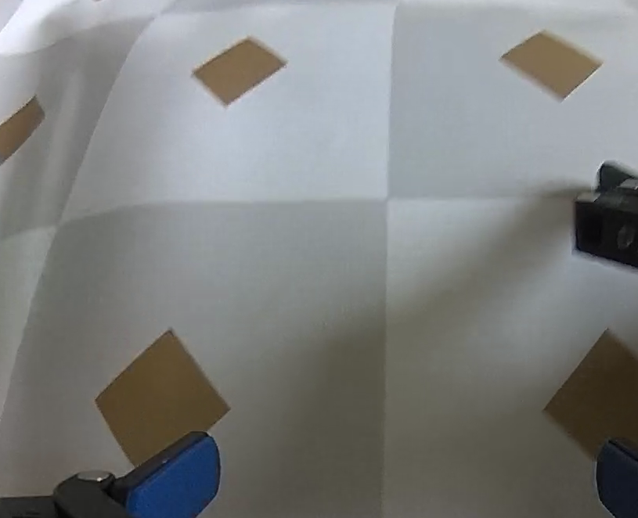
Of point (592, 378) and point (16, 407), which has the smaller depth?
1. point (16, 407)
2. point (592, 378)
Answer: 2. point (592, 378)
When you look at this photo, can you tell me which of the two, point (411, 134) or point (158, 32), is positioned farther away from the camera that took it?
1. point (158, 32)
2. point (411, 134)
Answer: 1. point (158, 32)
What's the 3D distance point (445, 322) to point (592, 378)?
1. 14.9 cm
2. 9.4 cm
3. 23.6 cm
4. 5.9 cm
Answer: 4. 5.9 cm
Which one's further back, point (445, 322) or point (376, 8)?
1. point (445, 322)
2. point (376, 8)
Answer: 2. point (376, 8)
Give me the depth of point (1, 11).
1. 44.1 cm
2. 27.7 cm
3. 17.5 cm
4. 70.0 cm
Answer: 1. 44.1 cm
